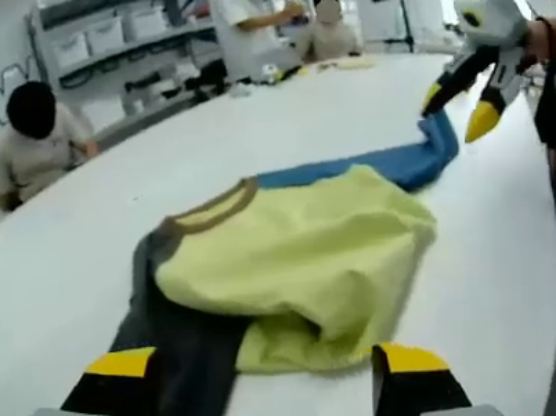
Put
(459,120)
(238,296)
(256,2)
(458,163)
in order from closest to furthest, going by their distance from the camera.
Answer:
(238,296)
(458,163)
(459,120)
(256,2)

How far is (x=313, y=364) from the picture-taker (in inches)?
6.92

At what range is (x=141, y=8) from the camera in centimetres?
224.5

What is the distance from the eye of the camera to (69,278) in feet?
1.05

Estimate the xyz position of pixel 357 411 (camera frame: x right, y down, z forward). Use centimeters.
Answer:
(5.2, 12.5, 14.7)

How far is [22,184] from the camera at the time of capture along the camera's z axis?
0.95 m

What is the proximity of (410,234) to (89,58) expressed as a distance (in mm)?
2238

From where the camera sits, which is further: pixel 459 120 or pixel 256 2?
pixel 256 2

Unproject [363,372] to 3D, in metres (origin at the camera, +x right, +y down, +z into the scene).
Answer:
(0.059, 0.109, 0.170)

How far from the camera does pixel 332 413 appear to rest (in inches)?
5.86

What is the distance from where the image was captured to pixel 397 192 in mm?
279

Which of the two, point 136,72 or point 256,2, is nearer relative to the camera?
point 256,2

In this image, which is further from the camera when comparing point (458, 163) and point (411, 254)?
point (458, 163)

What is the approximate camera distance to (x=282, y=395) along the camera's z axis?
0.17 m

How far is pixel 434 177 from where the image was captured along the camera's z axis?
1.145 feet

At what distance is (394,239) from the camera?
0.746ft

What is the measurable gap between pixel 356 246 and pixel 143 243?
0.24 meters

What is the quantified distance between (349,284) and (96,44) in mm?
2385

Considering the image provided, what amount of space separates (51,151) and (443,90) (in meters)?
1.42

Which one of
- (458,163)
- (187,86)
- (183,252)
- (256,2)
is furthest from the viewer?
(187,86)

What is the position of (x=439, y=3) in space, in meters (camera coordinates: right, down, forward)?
(2.555, -3.212, 3.261)

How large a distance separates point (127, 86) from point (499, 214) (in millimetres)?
2934

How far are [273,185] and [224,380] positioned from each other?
0.27m
